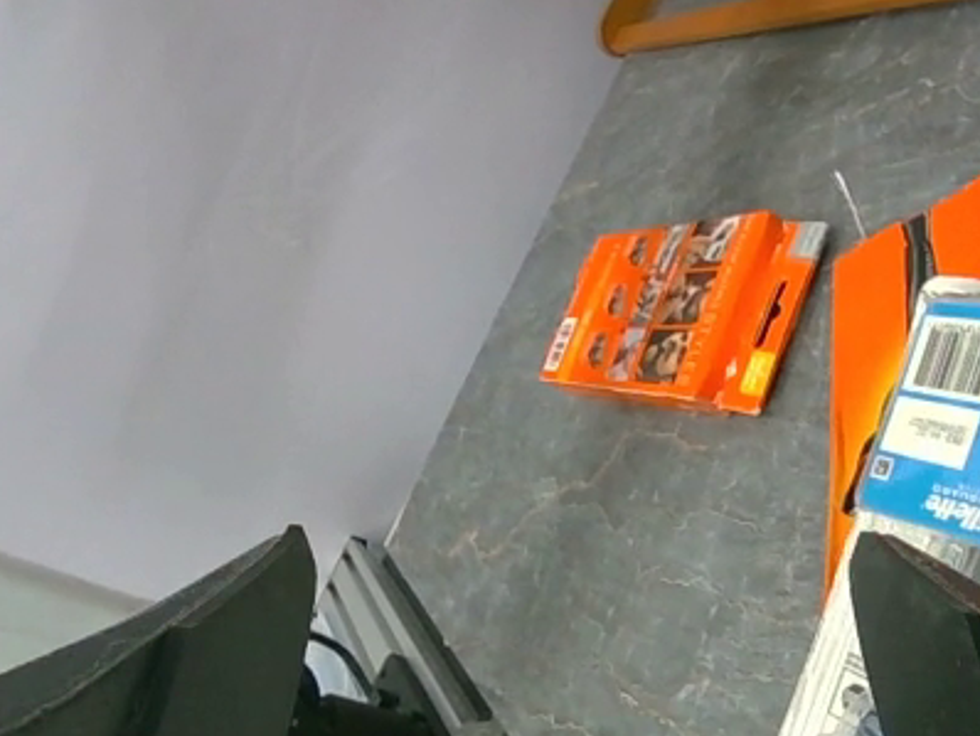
The z-distance from the camera to the orange Gillette pack at (683, 311) is 485 mm.
With the gripper as reference, the orange Gillette pack at (683, 311) sits to the right.
